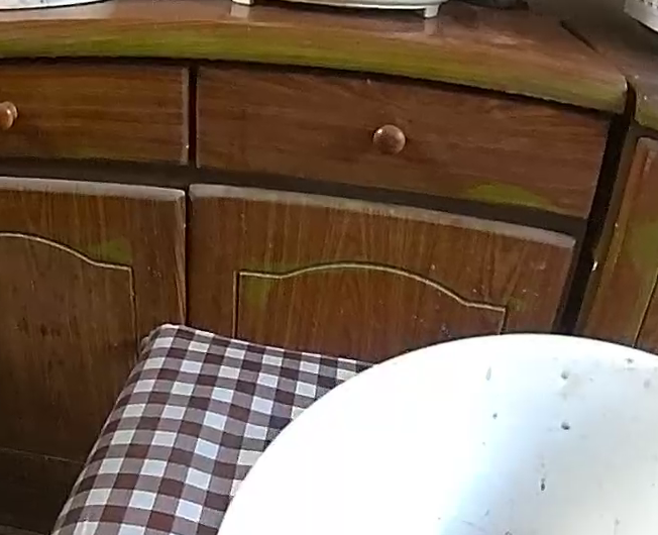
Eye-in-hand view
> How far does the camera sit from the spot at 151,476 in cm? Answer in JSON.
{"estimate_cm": 46.6}
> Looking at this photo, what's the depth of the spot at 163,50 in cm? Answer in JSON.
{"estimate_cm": 63.2}
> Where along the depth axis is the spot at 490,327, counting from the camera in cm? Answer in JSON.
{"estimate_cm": 72.4}
